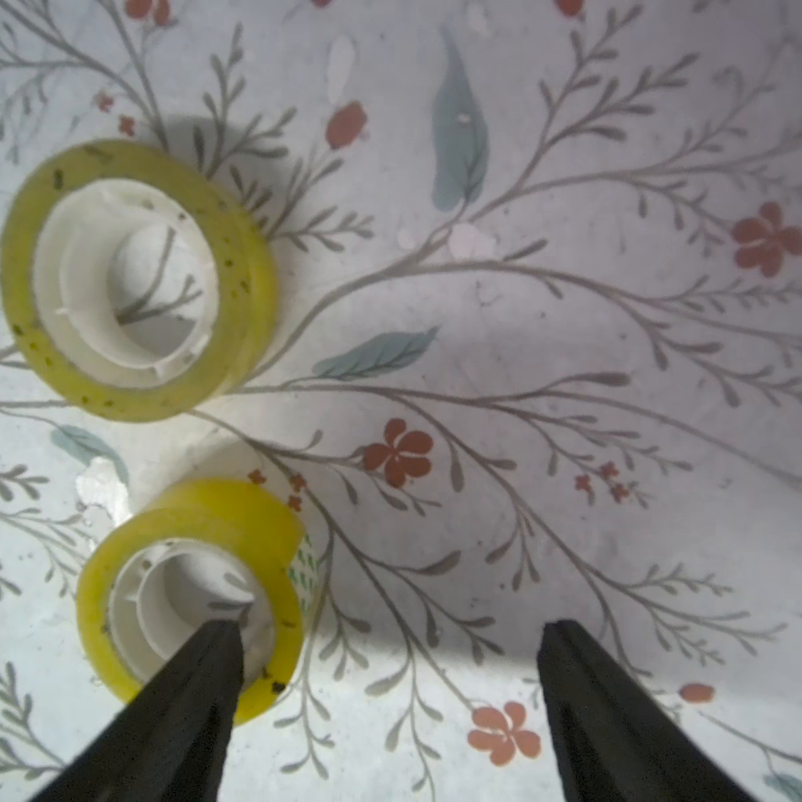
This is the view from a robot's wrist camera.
What's the left-right and up-down distance between where the gripper is pointing and the tape roll near 116,212? Left 2.2 inches, up 3.1 inches.
how far ahead of the gripper tips is the tape roll near 116,212 along its axis Roughly 1.2 inches.
